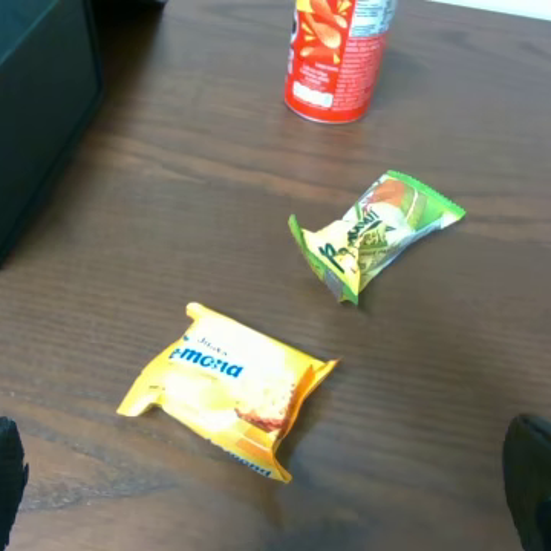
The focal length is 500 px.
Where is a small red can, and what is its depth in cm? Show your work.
Pixel: (340, 29)
Edge pixels: (290, 52), (380, 64)
Apparent size = √((380 - 290)² + (64 - 52)²) = 91 px
Real size ≈ 6.3 cm
Depth = focal length · real size / apparent size = 500 · 6.3 / 91 = 34.6 cm
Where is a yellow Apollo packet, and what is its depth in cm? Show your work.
Pixel: (231, 381)
Edge pixels: (155, 358), (295, 415)
Apparent size = √((295 - 155)² + (415 - 358)²) = 151 px
Real size ≈ 6.5 cm
Depth = focal length · real size / apparent size = 500 · 6.5 / 151 = 21.5 cm
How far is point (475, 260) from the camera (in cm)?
29.5
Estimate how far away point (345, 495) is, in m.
0.206
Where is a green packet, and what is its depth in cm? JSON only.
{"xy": [401, 208], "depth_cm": 27.9}
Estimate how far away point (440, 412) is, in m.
0.233
